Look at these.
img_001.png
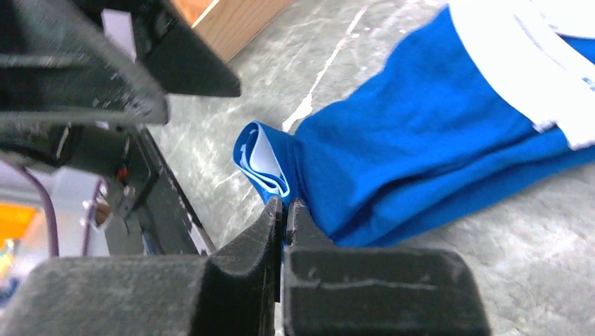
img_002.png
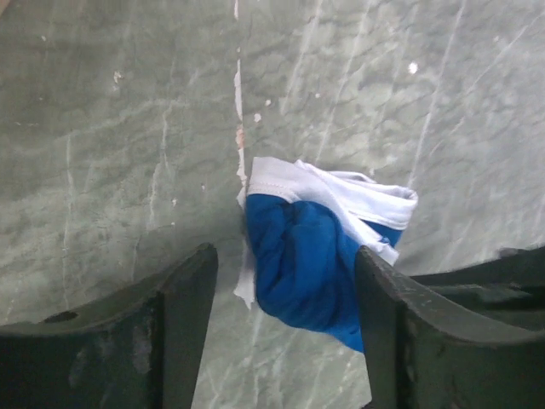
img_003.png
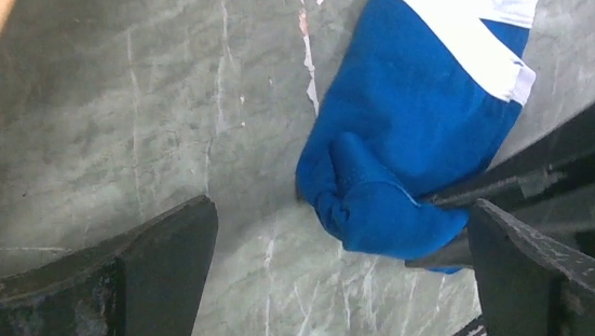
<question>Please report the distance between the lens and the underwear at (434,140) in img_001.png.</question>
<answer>138 millimeters</answer>
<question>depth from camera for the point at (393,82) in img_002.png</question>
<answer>209 millimeters</answer>
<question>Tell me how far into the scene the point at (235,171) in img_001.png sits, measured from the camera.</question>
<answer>257 millimeters</answer>
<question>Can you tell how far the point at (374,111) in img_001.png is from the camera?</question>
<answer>162 millimeters</answer>
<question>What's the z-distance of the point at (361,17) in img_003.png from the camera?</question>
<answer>196 millimeters</answer>
